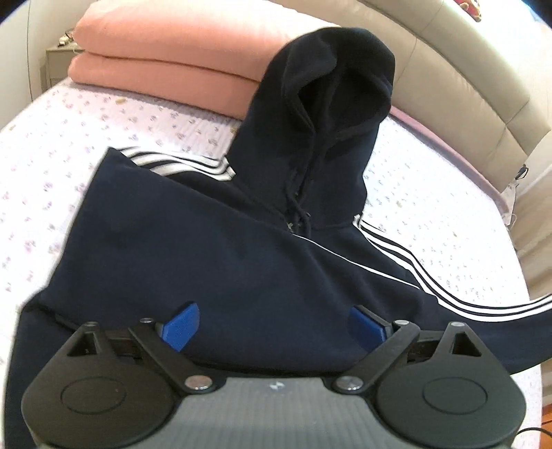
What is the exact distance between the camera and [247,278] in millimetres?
259

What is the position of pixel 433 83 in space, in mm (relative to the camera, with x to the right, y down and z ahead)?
(627, -651, 736)

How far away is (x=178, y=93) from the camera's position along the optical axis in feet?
1.193

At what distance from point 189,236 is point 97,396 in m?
0.217

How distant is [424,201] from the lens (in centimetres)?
54.8

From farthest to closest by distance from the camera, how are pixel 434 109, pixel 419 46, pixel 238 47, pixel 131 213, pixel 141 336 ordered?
pixel 434 109 > pixel 419 46 > pixel 238 47 > pixel 131 213 > pixel 141 336

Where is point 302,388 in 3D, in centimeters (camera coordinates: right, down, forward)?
(0.6, 3.6, 5.8)

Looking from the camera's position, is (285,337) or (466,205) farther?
(466,205)

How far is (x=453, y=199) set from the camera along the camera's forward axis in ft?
2.190

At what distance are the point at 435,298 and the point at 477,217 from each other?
63.8 centimetres

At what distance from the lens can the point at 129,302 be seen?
197mm

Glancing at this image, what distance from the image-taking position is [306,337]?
25.3 centimetres

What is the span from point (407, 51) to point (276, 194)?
2.927 ft

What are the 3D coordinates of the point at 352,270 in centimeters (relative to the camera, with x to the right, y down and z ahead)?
(9.6, 3.1, 31.5)

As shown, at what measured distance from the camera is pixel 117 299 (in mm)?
192

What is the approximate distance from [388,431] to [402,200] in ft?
1.754

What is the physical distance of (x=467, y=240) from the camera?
0.572 metres

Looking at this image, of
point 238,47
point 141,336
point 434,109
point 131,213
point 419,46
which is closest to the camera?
point 141,336

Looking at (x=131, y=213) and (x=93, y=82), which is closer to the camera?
(x=131, y=213)

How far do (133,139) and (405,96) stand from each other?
0.952m

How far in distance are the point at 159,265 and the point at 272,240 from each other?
12.7cm

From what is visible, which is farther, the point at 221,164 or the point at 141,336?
the point at 221,164

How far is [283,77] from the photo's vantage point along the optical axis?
0.281 meters
